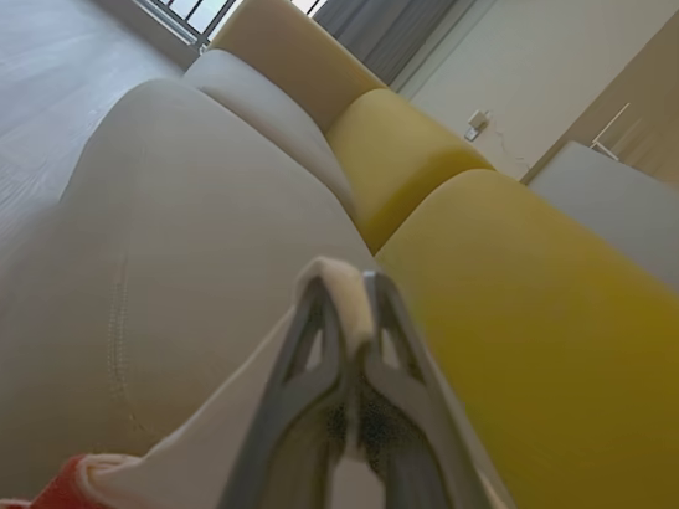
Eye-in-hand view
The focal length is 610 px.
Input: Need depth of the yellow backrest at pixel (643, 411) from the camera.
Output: About 0.75 meters
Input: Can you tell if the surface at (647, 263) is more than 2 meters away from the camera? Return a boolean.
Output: False
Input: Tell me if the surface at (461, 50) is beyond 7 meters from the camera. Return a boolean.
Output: False
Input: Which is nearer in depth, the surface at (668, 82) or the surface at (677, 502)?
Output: The surface at (677, 502)
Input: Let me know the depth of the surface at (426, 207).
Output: About 1.55 meters
